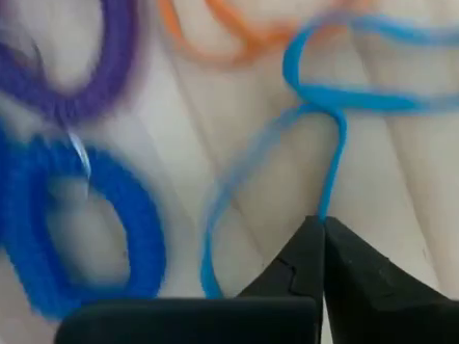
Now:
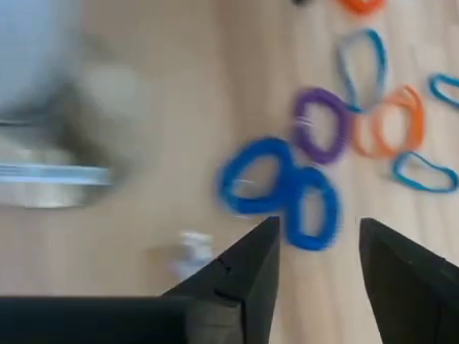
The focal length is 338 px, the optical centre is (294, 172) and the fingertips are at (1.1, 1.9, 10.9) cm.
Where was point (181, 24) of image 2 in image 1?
out of view
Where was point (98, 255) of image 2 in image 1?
out of view
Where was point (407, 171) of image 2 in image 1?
[347, 73]
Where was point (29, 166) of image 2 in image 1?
out of view
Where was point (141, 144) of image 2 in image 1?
out of view
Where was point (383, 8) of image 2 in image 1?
out of view
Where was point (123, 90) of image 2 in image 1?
out of view
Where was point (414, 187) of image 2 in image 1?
[380, 108]
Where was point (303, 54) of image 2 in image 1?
out of view
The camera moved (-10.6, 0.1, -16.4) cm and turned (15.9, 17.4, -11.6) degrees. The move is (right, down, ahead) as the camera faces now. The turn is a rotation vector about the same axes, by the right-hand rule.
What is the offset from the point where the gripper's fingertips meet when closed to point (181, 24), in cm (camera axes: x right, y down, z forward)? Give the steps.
Match in image 1: out of view, so can't triangulate
Depth by eye ≈ 21.5 cm
Right of the camera = (x − centre x) × depth ÷ focal length = (181 − 294) × 21.5 ÷ 338 = -7.2 cm
Down from the camera = (y − centre y) × depth ÷ focal length = (24 − 172) × 21.5 ÷ 338 = -9.4 cm
Offset = (right, down, depth) − fingertips = (-7.2, -9.4, 21.5) − (1.1, 1.9, 10.9) = (-8.3, -11.3, 10.6) cm
Between the fingers? no
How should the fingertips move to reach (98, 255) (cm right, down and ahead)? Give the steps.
Match in image 1: out of view, so can't triangulate
Depth by eye ≈ 18.5 cm
Right of the camera = (x − centre x) × depth ÷ focal length = (98 − 294) × 18.5 ÷ 338 = -10.7 cm
Down from the camera = (y − centre y) × depth ÷ focal length = (255 − 172) × 18.5 ÷ 338 = 4.5 cm
Offset = (right, down, depth) − fingertips = (-10.7, 4.5, 18.5) − (1.1, 1.9, 10.9) = (-11.8, 2.6, 7.6) cm
Between the fingers? no
